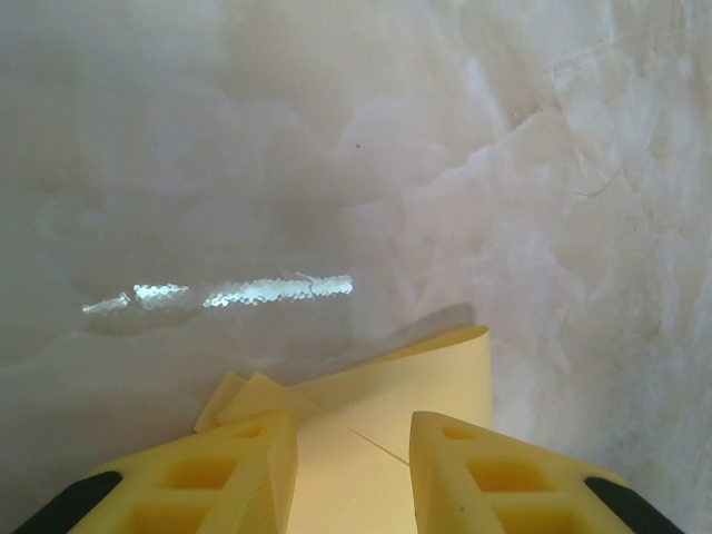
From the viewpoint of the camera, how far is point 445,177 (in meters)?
0.118

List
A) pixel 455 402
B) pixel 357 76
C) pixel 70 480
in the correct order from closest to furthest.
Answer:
pixel 70 480
pixel 357 76
pixel 455 402

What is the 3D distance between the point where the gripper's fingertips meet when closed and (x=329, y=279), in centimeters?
3.3

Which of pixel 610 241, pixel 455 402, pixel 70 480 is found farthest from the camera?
pixel 610 241

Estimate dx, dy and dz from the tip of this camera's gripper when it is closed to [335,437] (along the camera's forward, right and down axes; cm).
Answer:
(0.7, -0.4, 0.4)

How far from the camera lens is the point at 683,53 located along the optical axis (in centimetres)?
20.8

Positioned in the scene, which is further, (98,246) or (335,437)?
(335,437)

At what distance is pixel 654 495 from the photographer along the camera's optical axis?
21.5 centimetres

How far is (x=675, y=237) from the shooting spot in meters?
0.215

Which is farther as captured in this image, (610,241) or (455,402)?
(610,241)

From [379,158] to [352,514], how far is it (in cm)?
8.6

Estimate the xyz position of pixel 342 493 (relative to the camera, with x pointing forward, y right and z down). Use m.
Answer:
(0.102, -0.002, 0.052)

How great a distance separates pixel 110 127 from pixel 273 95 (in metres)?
0.031

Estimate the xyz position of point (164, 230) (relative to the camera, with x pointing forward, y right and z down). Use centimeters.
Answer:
(7.7, -3.3, -0.7)

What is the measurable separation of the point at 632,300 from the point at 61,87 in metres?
0.213

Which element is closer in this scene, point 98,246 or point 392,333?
point 98,246

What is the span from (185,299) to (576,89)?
151 mm

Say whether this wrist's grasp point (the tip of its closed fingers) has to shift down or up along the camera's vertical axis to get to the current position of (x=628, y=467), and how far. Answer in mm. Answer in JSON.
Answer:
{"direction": "down", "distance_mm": 55}

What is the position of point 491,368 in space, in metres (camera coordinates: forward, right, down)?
(0.133, 0.043, 0.030)

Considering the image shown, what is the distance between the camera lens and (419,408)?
0.115m

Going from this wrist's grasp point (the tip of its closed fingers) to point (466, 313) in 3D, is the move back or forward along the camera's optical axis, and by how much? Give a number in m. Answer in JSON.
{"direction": "forward", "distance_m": 0.032}

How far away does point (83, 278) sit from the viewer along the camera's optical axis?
71 mm

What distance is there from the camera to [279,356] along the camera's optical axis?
0.092 meters

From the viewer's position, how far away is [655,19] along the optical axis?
189 millimetres

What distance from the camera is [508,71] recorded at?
0.132 metres

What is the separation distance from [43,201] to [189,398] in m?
0.041

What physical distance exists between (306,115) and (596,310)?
0.142 metres
